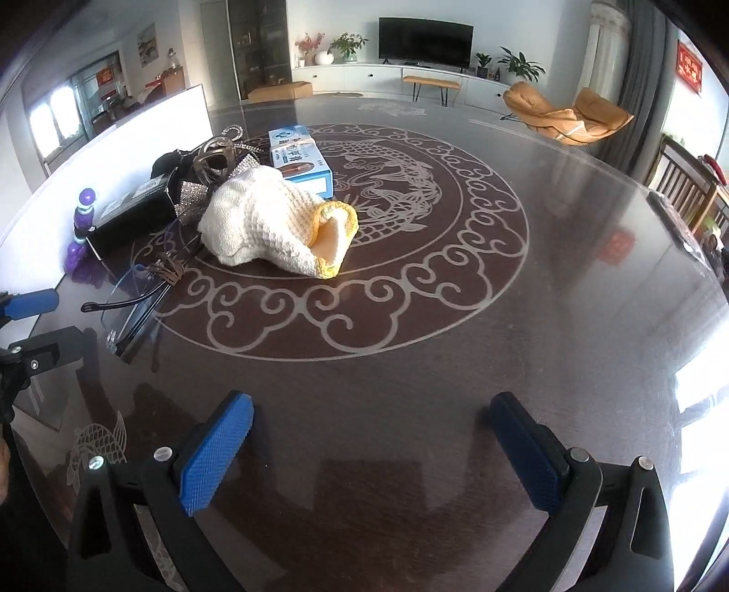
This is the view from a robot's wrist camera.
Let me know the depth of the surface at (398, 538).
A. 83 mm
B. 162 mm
A
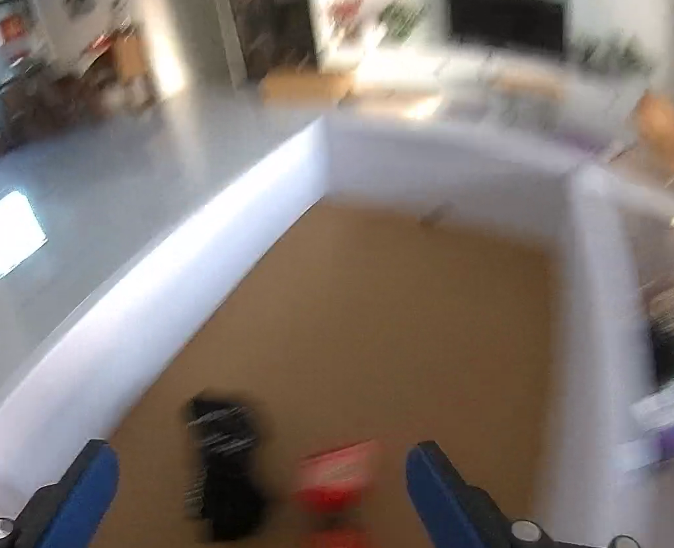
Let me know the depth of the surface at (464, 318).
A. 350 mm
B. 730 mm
A
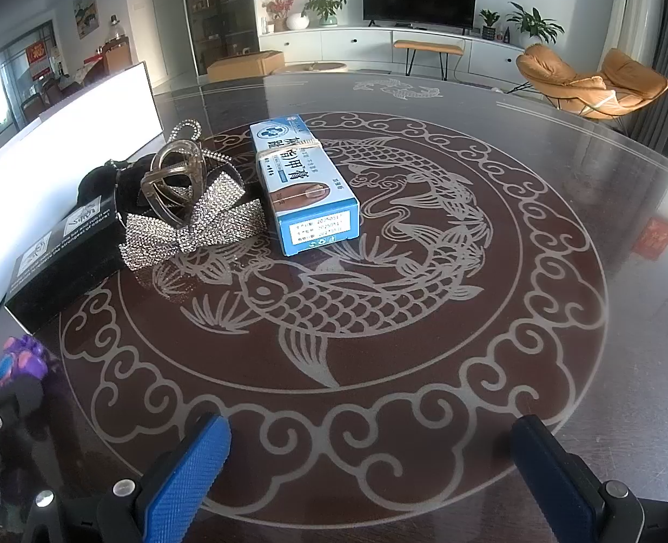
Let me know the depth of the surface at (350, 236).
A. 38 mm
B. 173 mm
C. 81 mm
B
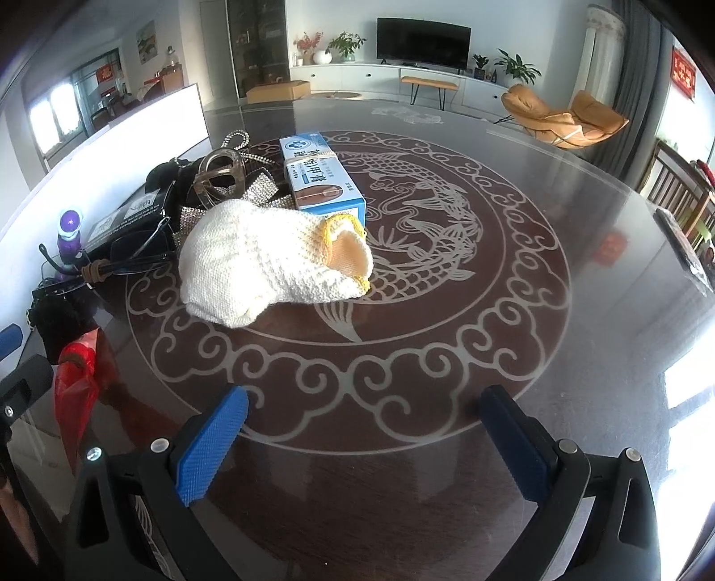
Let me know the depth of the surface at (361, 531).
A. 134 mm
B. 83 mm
B
